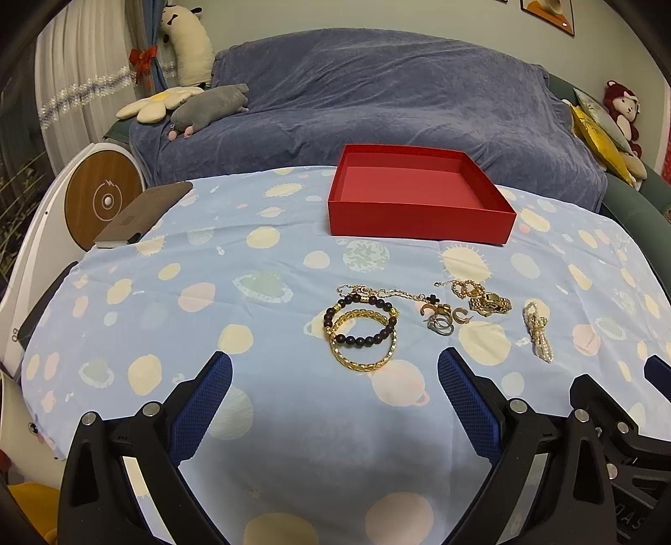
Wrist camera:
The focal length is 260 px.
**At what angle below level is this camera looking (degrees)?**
45

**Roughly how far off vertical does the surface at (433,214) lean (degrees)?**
0

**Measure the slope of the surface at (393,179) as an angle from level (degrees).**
1

